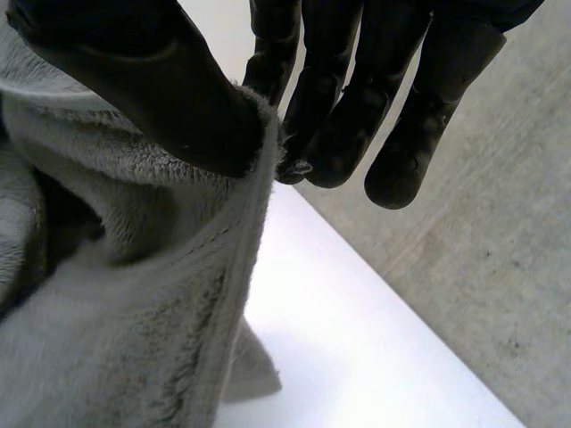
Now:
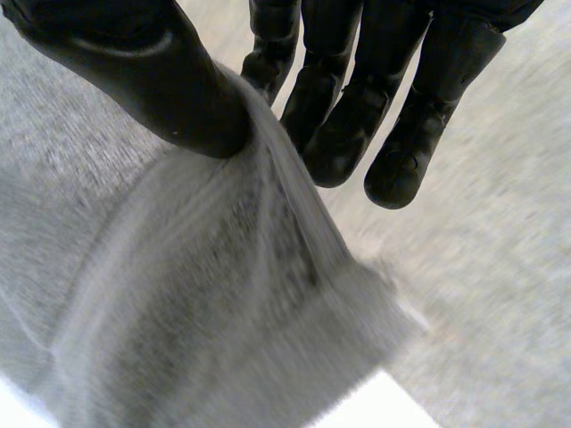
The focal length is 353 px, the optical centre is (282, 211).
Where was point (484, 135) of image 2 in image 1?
out of view
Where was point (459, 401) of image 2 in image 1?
out of view
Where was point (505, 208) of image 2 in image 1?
out of view
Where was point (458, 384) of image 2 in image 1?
out of view
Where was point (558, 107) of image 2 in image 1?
out of view
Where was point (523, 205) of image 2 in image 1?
out of view
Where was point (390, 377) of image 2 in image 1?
out of view
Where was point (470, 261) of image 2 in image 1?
out of view
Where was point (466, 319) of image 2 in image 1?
out of view
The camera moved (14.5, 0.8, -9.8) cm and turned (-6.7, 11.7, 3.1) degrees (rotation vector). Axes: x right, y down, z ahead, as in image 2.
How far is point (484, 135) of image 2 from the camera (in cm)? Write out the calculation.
Same point in image 1: out of view, so can't triangulate
Estimated depth ≈ 54.0 cm
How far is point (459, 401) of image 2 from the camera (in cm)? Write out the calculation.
Same point in image 1: out of view, so can't triangulate
Estimated depth ≈ 58.7 cm
